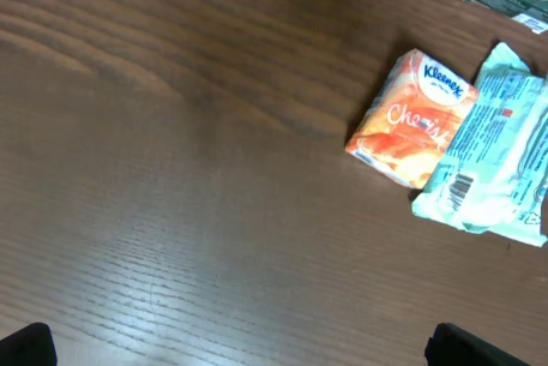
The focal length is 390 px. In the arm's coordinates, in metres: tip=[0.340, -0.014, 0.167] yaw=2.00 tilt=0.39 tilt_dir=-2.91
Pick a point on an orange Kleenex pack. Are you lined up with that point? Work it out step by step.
Orange Kleenex pack: at (422, 105)
Spot straight below the gripper: (214, 239)
Offset right in the image ≈ 0.126 m
Offset up in the image ≈ 0.088 m
Image right, in the arm's axes = (cos(yaw), sin(yaw)) = (cos(2.00), sin(2.00)) = (-0.416, 0.909)
Image up, in the arm's axes = (-sin(yaw), cos(yaw)) = (-0.909, -0.416)
Move = offset right * image right + offset up * image up = 0.126 * (-0.416, 0.909) + 0.088 * (-0.909, -0.416) = (-0.132, 0.078) m
Target = tip + move = (0.340, -0.014) + (-0.132, 0.078) = (0.208, 0.064) m
Length of the move = sqrt((-0.132)^2 + 0.078^2) = 0.153 m
Lined up (within 0.02 m)? 0.153 >= 0.02, so no
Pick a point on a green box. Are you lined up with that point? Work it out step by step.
Green box: at (527, 11)
Spot straight below the gripper: (214, 239)
Offset right in the image ≈ 0.204 m
Offset up in the image ≈ 0.154 m
Image right, in the arm's axes = (cos(yaw), sin(yaw)) = (cos(2.00), sin(2.00)) = (-0.416, 0.909)
Image up, in the arm's axes = (-sin(yaw), cos(yaw)) = (-0.909, -0.416)
Move = offset right * image right + offset up * image up = 0.204 * (-0.416, 0.909) + 0.154 * (-0.909, -0.416) = (-0.225, 0.121) m
Target = tip + move = (0.340, -0.014) + (-0.225, 0.121) = (0.115, 0.107) m
Length of the move = sqrt((-0.225)^2 + 0.121^2) = 0.255 m
Lined up (within 0.02 m)? 0.255 >= 0.02, so no
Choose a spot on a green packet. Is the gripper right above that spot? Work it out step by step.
Green packet: at (483, 193)
Spot straight below the gripper: (214, 239)
Offset right in the image ≈ 0.171 m
Offset up in the image ≈ 0.034 m
Image right, in the arm's axes = (cos(yaw), sin(yaw)) = (cos(2.00), sin(2.00)) = (-0.416, 0.909)
Image up, in the arm's axes = (-sin(yaw), cos(yaw)) = (-0.909, -0.416)
Move = offset right * image right + offset up * image up = 0.171 * (-0.416, 0.909) + 0.034 * (-0.909, -0.416) = (-0.102, 0.141) m
Target = tip + move = (0.340, -0.014) + (-0.102, 0.141) = (0.238, 0.127) m
Length of the move = sqrt((-0.102)^2 + 0.141^2) = 0.174 m
Lined up (within 0.02 m)? 0.174 >= 0.02, so no
